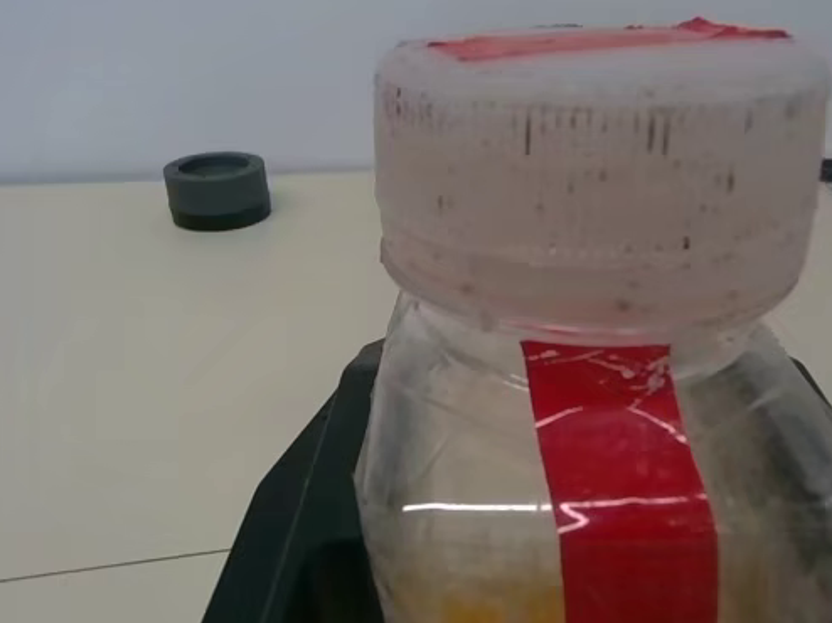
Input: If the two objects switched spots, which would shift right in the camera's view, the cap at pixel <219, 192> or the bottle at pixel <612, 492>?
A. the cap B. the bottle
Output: A. the cap
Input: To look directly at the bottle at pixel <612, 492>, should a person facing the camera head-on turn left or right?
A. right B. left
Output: B. left
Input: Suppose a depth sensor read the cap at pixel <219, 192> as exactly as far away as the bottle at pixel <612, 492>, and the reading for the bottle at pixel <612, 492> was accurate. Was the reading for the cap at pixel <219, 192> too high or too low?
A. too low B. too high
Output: A. too low
